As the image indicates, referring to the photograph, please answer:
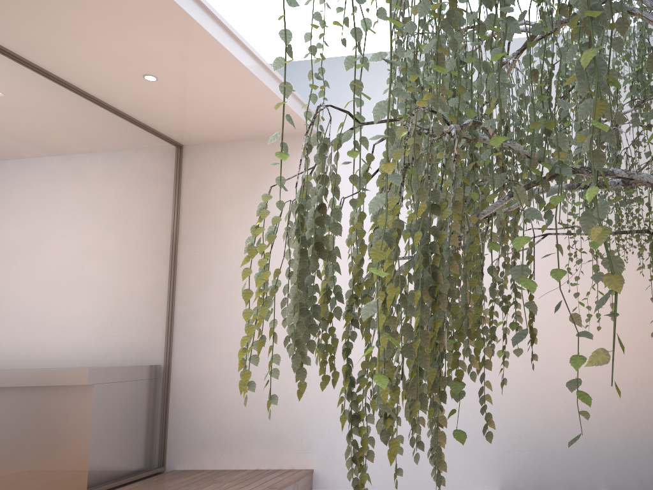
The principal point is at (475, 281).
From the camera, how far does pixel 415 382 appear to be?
1.01 meters

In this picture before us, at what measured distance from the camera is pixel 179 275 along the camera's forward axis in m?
4.08

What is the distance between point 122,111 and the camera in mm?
3600

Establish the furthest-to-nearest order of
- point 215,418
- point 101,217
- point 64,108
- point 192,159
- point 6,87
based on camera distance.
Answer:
1. point 192,159
2. point 215,418
3. point 101,217
4. point 64,108
5. point 6,87

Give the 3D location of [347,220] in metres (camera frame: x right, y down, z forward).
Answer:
(-0.97, -0.45, 3.96)

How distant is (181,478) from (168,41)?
2.73m

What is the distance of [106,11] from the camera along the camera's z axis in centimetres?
255

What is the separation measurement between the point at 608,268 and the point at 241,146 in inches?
161

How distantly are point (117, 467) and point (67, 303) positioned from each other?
1134 millimetres

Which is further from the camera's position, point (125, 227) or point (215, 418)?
point (215, 418)

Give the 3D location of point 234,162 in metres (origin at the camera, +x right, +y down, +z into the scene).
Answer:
(-1.89, -0.92, 4.13)

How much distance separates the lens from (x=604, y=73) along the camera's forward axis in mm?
632

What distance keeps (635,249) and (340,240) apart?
6.91 ft

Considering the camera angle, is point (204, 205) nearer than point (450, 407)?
No

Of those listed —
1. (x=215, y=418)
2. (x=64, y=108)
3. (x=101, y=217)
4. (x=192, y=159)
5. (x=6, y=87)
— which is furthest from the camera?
(x=192, y=159)

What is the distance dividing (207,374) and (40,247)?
54.2 inches

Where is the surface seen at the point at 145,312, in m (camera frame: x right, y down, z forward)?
(-2.33, 0.22, 3.77)

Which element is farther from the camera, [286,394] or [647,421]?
[286,394]

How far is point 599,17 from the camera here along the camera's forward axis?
77 cm

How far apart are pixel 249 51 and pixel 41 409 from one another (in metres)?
2.31

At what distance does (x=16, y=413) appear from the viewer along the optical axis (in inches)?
112

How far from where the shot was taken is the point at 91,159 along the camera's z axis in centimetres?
335

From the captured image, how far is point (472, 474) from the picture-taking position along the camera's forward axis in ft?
11.9
